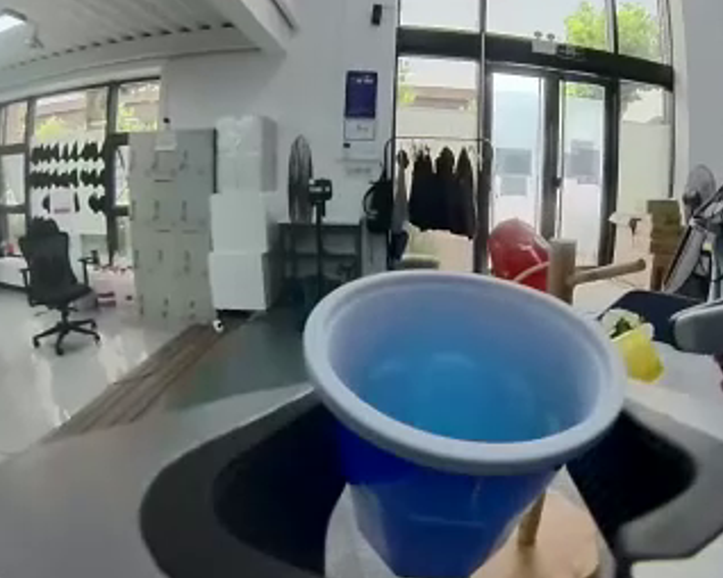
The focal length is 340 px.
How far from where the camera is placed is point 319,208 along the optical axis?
8.137ft

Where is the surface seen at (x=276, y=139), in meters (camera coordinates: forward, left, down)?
(3.076, 0.848, -1.354)

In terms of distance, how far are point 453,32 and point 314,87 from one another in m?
1.568

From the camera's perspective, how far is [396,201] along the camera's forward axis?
3004 mm

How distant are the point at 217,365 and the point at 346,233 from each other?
153.3 cm

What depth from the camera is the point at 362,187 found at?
3.165 m

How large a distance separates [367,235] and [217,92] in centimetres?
206.3

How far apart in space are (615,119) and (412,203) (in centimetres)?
265.9

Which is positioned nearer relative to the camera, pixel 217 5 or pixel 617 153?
pixel 217 5

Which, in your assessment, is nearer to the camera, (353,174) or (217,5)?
(217,5)

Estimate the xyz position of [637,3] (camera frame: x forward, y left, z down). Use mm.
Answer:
(2337, -3256, -3463)

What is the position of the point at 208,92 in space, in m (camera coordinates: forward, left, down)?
(3.043, 1.616, -1.836)

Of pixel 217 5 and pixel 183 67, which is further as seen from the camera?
pixel 183 67

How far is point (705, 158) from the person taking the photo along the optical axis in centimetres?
251.2

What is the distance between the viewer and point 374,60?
9.226ft

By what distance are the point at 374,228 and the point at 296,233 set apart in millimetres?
713

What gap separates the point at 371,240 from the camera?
10.877 feet

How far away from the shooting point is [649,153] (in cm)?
290.1

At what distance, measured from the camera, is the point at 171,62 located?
9.804ft

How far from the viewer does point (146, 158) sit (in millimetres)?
2845

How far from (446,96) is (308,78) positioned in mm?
1409
